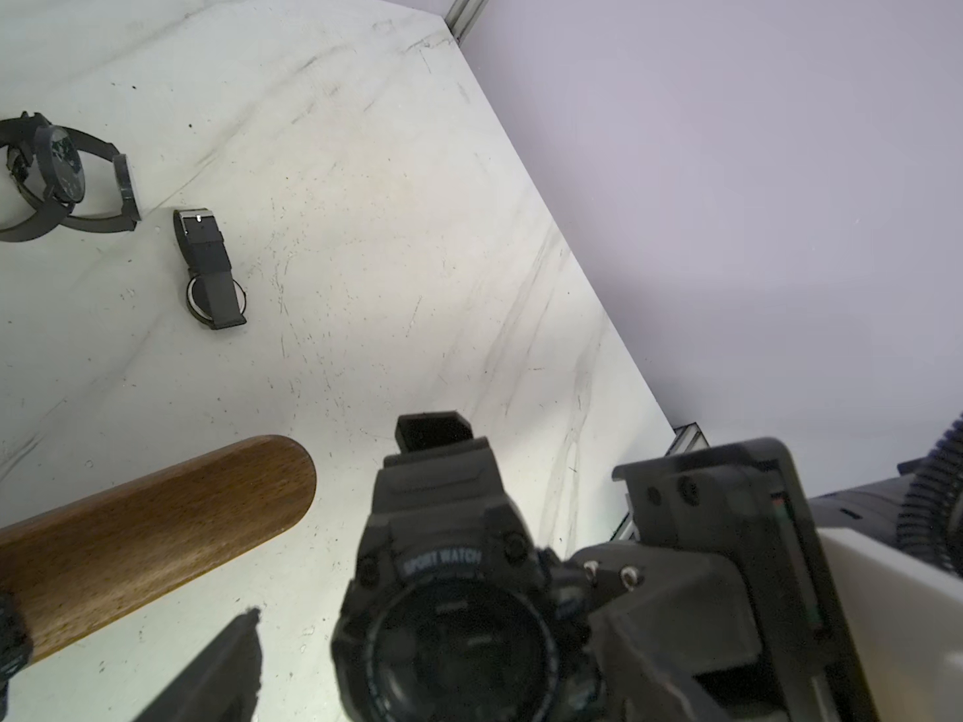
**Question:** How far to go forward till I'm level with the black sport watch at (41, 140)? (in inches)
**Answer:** 8.7 inches

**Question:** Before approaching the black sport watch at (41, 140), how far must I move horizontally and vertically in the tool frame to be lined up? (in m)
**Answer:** 0.225 metres to the left and 0.091 metres up

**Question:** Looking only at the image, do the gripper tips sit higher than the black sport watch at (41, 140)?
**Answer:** no

